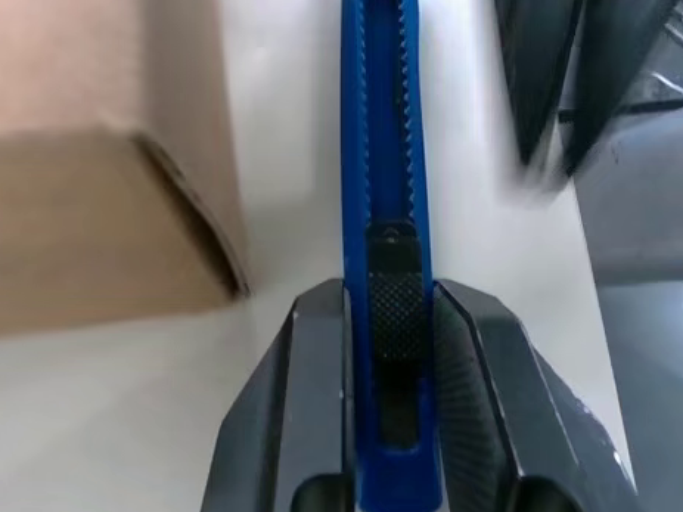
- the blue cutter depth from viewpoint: 4.2in
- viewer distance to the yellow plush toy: No yellow plush toy in this image
